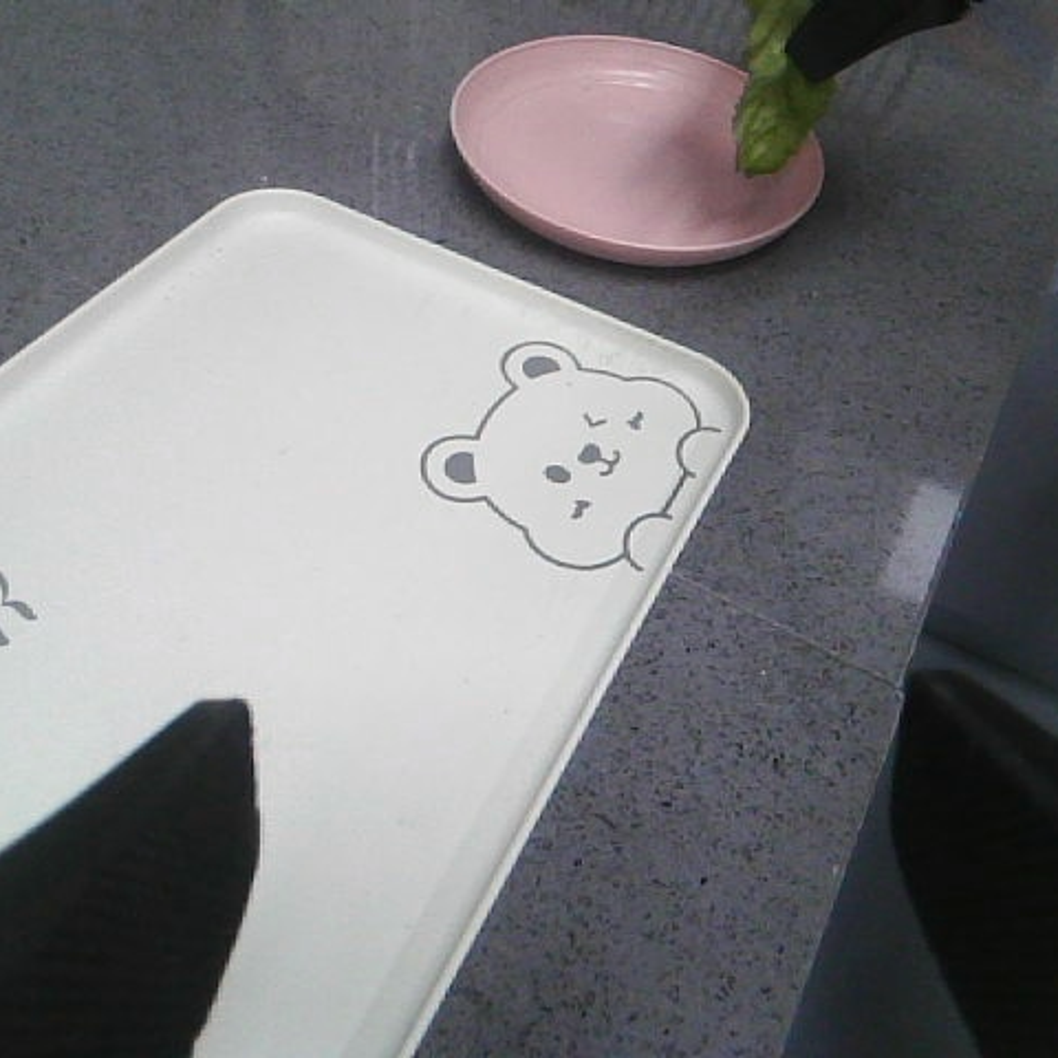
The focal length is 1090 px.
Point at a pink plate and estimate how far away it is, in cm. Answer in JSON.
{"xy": [598, 137], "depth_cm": 60.0}
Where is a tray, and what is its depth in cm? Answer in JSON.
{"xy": [327, 472], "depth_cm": 42.5}
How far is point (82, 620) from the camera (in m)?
0.37
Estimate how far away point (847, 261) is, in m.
0.56
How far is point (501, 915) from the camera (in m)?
0.33
